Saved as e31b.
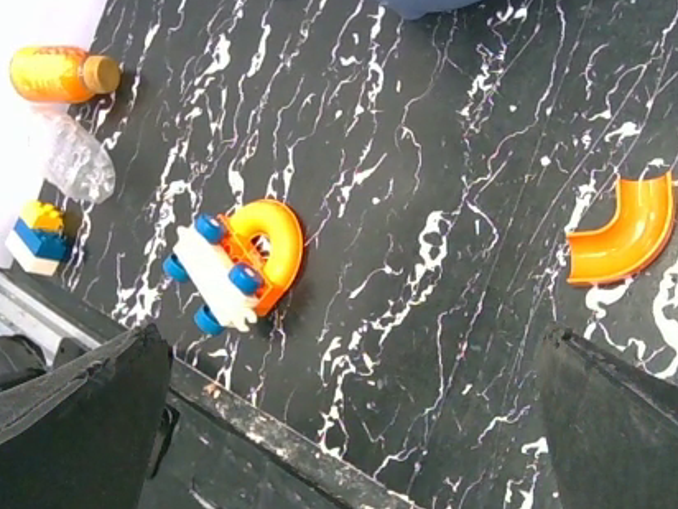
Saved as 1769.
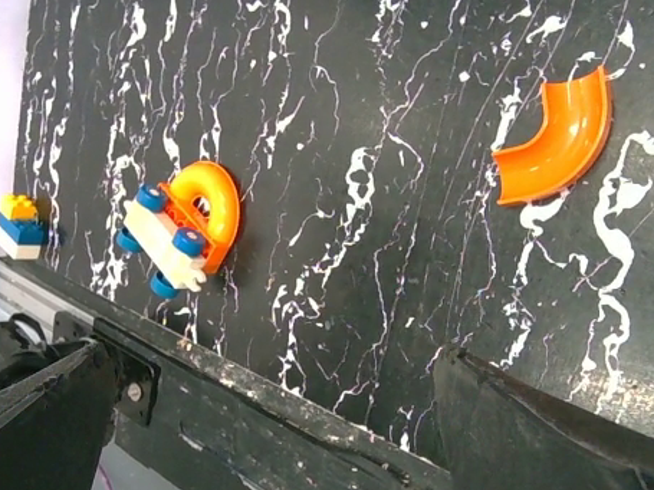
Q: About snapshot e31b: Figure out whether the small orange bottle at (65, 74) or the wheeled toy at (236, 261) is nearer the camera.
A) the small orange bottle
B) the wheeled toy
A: B
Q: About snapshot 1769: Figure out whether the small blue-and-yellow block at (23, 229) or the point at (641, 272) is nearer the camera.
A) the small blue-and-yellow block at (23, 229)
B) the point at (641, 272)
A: B
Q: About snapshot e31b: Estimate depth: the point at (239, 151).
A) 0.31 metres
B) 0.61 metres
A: B
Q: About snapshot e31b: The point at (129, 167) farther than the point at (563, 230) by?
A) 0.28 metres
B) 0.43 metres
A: A
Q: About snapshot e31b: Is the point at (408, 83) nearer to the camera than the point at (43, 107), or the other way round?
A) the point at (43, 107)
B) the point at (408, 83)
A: B
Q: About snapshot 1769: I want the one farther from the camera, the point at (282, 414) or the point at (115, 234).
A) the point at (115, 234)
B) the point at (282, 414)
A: A
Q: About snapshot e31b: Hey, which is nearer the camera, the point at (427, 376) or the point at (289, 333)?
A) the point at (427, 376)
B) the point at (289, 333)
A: A
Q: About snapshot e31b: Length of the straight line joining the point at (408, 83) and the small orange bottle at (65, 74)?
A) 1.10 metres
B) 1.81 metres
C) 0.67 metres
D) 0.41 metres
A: D
